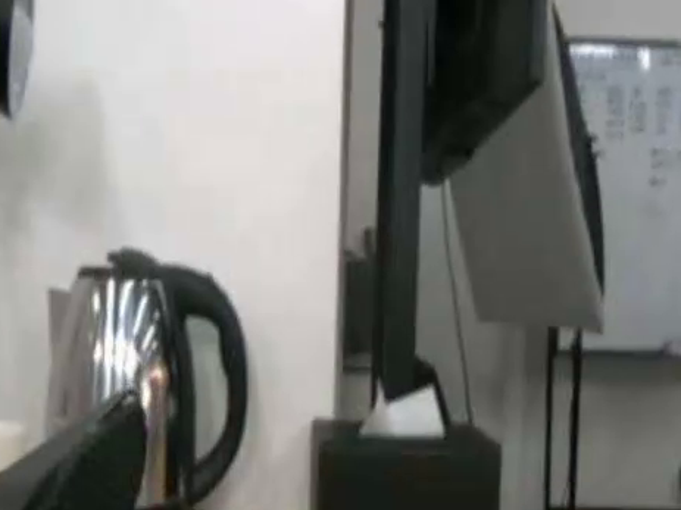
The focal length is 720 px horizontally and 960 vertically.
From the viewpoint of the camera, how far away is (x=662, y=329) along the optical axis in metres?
2.641

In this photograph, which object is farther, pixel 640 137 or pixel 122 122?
pixel 640 137

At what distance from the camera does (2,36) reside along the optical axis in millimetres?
650

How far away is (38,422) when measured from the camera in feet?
2.726

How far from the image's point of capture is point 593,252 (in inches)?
68.96

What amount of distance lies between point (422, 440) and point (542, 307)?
4.229 feet

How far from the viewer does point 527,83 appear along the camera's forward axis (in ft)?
2.683

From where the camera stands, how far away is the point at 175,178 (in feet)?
2.717

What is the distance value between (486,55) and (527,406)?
2.136 m

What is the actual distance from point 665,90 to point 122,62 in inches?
91.01

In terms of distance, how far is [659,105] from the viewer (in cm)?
261.2

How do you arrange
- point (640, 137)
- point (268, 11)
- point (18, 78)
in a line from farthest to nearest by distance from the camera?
point (640, 137) > point (268, 11) > point (18, 78)

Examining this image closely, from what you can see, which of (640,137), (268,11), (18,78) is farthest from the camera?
(640,137)

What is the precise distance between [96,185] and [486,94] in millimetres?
460

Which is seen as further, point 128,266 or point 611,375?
point 611,375

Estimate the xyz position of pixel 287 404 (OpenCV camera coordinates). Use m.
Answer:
(-0.061, 0.133, 0.835)

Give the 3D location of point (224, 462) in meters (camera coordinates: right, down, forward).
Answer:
(-0.124, 0.168, 0.768)

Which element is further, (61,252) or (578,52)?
(578,52)

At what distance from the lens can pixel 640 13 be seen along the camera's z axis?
8.712 ft

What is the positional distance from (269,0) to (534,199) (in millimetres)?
1148

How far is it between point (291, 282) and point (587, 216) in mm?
1142

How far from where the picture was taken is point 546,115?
167.4 centimetres

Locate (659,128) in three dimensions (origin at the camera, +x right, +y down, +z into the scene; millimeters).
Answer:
(1180, -348, 2612)
